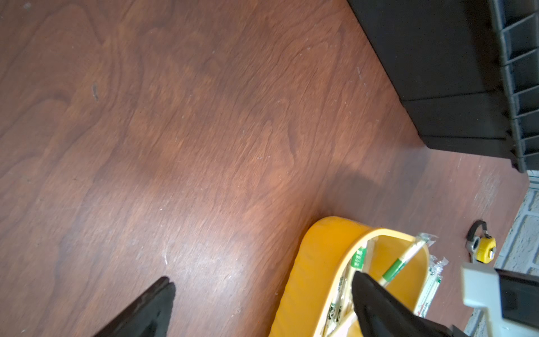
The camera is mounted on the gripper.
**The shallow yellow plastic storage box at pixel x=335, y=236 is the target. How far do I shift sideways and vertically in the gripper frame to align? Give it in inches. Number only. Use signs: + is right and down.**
(2.6, 1.7)

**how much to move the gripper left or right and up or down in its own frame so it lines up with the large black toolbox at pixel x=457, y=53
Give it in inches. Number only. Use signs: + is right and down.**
(6.4, -3.9)

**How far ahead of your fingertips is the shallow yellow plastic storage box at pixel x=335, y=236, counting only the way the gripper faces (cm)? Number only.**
6.9

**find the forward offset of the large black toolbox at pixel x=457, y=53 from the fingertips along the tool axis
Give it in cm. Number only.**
12.4

